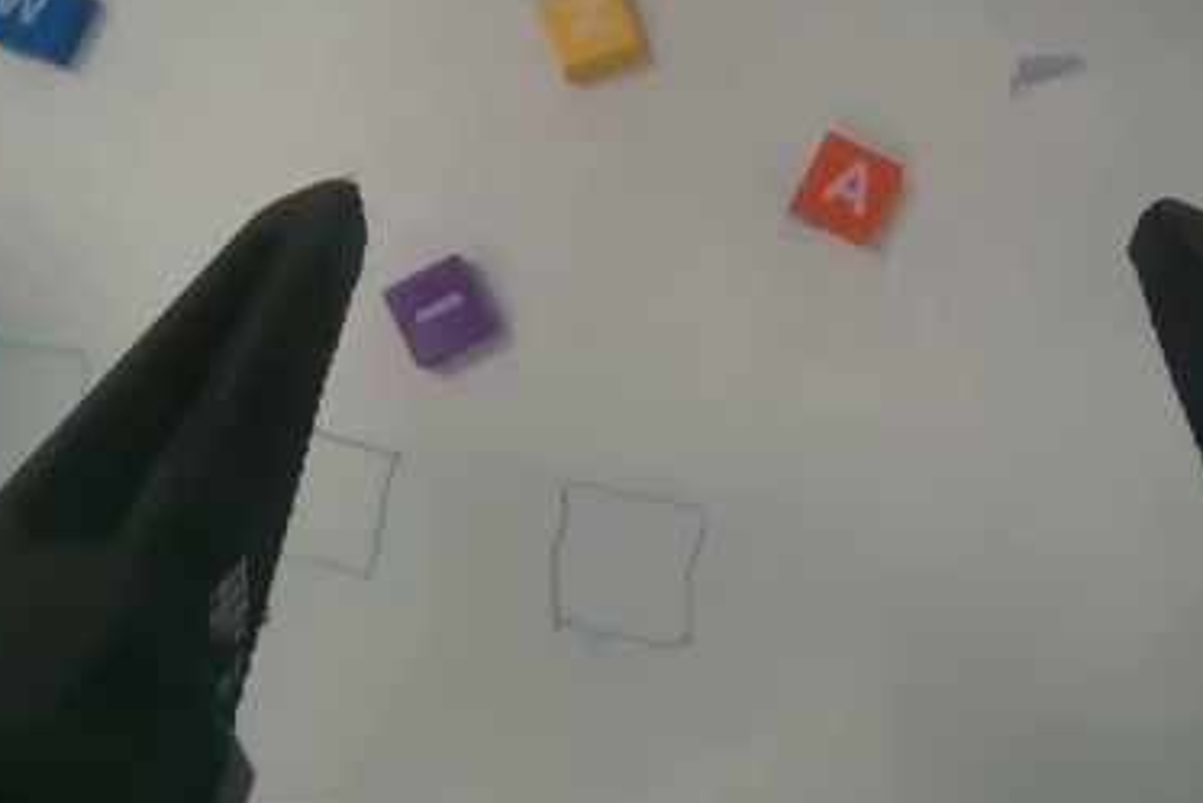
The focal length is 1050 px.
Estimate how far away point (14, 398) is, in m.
0.371
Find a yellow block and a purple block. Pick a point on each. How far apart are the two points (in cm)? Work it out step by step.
Yellow block: pixel (591, 27), depth ≈ 37.5 cm
Purple block: pixel (440, 311), depth ≈ 35.9 cm
Difference across the image ≈ 11.3 cm
Depth difference = 37.5 - 35.9 = 1.6 cm
Distance = sqrt(difference across the image^2 + depth difference^2) = sqrt(11.3^2 + 1.6^2) = 11.4 cm
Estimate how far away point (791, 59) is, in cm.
39.0
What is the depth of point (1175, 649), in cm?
35.3
